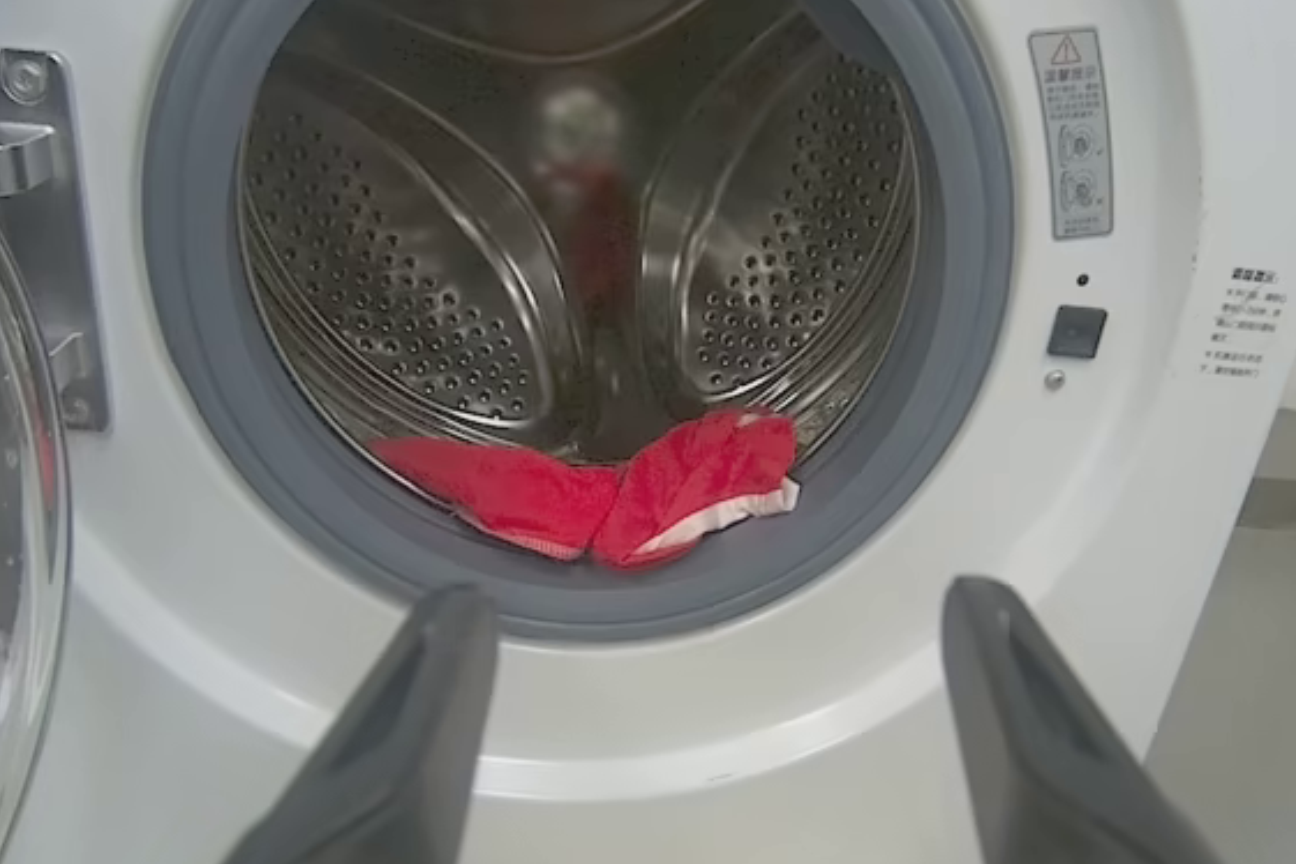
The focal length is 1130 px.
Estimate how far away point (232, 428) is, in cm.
45.2
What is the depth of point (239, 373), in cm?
44.4
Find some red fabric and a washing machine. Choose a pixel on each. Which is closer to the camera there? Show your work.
Red fabric: at (534, 497), depth ≈ 53.9 cm
Washing machine: at (40, 77), depth ≈ 38.7 cm
Compare the depths: 38.7 < 53.9
Closer: washing machine
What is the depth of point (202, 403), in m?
0.446
